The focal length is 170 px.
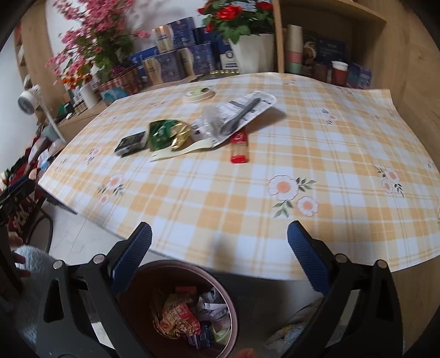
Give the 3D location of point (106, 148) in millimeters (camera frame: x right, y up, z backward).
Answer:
(-279, 67, -341)

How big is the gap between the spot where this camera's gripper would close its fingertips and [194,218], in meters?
0.069

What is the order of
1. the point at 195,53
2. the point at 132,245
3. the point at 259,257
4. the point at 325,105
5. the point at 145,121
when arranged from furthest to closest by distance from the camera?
the point at 195,53 → the point at 145,121 → the point at 325,105 → the point at 259,257 → the point at 132,245

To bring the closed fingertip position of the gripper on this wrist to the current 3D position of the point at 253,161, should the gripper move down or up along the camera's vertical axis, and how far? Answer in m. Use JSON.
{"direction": "up", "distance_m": 0.057}

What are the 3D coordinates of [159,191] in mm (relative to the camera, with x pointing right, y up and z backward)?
(-84, -21, -224)

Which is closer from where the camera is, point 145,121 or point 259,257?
point 259,257

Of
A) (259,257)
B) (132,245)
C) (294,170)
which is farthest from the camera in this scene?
(294,170)

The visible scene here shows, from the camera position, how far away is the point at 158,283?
1.112 ft

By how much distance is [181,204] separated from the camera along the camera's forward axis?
20.6 centimetres

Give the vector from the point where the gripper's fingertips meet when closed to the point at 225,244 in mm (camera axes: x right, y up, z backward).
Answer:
(4, -33, -34)

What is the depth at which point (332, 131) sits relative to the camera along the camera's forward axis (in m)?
0.263

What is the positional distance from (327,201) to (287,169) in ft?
0.230

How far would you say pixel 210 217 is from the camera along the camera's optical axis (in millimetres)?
188

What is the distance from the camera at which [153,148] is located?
28.5 cm

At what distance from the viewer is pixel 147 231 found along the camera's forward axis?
10.0 centimetres

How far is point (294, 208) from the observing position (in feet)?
0.587

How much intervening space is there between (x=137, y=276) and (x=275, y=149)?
0.369 m

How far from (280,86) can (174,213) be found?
456mm

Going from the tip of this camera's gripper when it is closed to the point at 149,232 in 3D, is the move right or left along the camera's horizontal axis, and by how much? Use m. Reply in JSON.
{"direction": "left", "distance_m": 0.048}

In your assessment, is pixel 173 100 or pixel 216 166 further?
pixel 173 100

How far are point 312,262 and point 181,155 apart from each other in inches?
9.56

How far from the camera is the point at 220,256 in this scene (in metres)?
0.157

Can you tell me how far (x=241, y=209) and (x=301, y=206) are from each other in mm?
71

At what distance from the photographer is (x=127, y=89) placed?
0.707 metres

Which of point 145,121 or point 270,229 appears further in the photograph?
point 145,121

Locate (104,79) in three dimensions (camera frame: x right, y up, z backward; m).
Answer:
(-0.808, 0.676, -0.838)

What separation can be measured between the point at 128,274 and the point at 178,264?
0.267m
